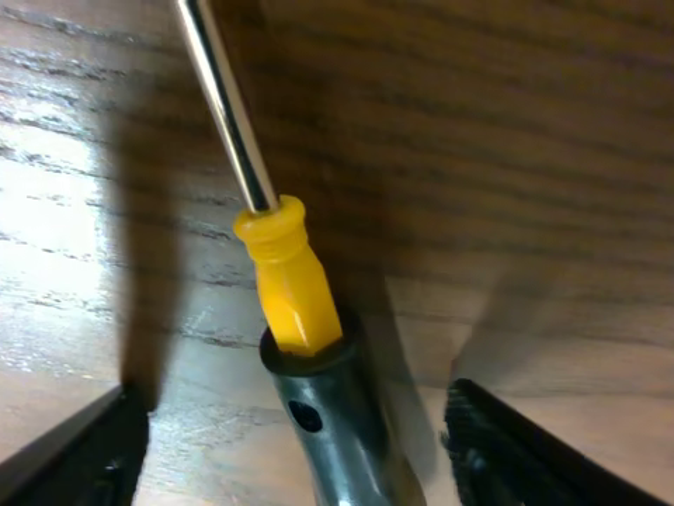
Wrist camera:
What depth would a depth sensor at the camera report for the screwdriver at (285, 295)? Roughly is fine. Reply in plain English. Answer: Relative to the camera, the screwdriver at (285, 295) sits at a depth of 68 mm.
How distant is the screwdriver at (285, 295) from pixel (170, 28)? Roughly is fine. Reply in plain English. Answer: The direct distance between pixel (170, 28) and the screwdriver at (285, 295) works out to 40 mm.
If you measured straight from pixel (577, 135) to pixel (392, 255) with a ruler, what would you get? Roughly is fine. Reply in plain English. Answer: The vector from pixel (577, 135) to pixel (392, 255) has a length of 34 mm.
Along the viewing direction, how far away is pixel (264, 144)? Roughly is fine. Reply in plain English. Answer: Pixel (264, 144) appears at a camera distance of 67 mm.
how far is pixel (101, 432) from pixel (54, 370) in real life
Roughly is fine. Reply in plain English. Answer: distance from pixel (54, 370) to pixel (101, 432) is roughly 24 mm
depth from camera for pixel (101, 432)
Roughly is fine. Reply in plain English. Answer: Relative to the camera, pixel (101, 432) sits at a depth of 71 mm.
What distance is there between pixel (264, 144) and pixel (663, 72)? Roughly is fine. Reply in plain English. Answer: A straight line from pixel (264, 144) to pixel (663, 72) would be 59 mm long.
